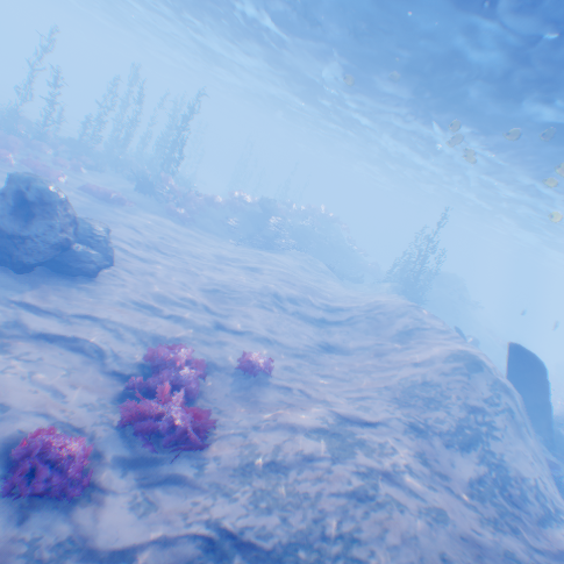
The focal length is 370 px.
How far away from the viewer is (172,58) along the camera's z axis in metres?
48.7

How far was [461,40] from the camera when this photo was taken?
12598 mm

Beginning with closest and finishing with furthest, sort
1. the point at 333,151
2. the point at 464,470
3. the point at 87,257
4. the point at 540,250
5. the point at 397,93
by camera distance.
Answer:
the point at 464,470 → the point at 87,257 → the point at 397,93 → the point at 540,250 → the point at 333,151

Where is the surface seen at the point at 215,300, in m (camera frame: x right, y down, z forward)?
(-2.43, 0.65, 14.17)

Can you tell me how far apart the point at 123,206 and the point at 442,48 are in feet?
57.4

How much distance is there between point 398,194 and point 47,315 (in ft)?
233

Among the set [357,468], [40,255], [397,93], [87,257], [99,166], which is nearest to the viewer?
[357,468]

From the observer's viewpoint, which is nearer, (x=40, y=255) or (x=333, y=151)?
(x=40, y=255)

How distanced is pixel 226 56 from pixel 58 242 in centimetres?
2910

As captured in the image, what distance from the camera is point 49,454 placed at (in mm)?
5898

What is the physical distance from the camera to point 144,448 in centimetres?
710

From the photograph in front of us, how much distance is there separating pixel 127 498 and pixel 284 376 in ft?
17.3

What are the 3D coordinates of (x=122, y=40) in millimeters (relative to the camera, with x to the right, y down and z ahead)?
(-23625, -36260, 55131)

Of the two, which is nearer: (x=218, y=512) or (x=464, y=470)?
(x=218, y=512)

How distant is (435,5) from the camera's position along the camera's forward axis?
11491 mm

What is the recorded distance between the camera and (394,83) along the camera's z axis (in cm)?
1935

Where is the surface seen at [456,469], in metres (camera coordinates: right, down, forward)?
(3.73, 3.96, 7.93)

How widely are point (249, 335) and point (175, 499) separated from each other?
6607 millimetres

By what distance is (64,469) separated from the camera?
5.93 m

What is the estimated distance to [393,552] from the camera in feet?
18.3

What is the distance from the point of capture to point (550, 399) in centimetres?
2728

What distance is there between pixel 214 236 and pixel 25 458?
1961 cm

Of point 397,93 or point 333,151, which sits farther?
point 333,151
